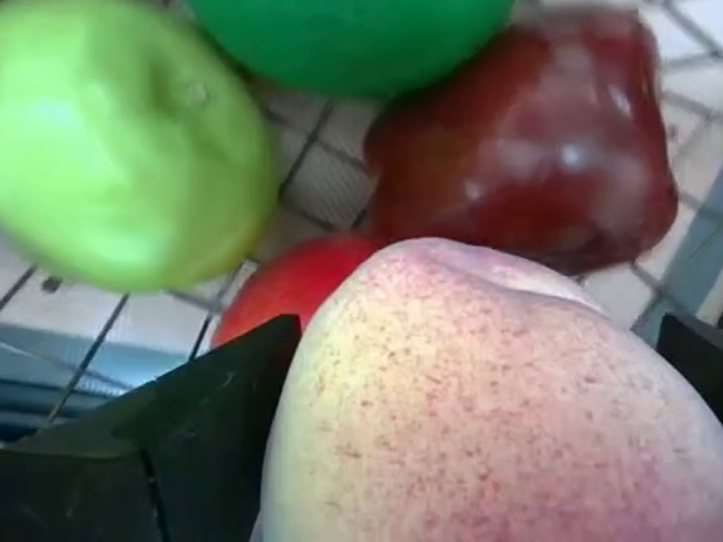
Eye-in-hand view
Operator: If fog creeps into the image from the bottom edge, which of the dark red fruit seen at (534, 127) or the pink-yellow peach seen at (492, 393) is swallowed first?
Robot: The pink-yellow peach
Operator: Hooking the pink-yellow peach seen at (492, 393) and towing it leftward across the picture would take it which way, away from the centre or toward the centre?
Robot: Toward the centre
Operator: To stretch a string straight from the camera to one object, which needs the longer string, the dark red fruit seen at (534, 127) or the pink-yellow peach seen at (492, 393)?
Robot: The dark red fruit
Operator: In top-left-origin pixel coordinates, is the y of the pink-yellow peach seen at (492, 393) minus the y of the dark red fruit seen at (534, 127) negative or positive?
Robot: Positive
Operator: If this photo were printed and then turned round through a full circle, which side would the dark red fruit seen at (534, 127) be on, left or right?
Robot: Right
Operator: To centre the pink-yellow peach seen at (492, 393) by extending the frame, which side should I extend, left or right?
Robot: Right
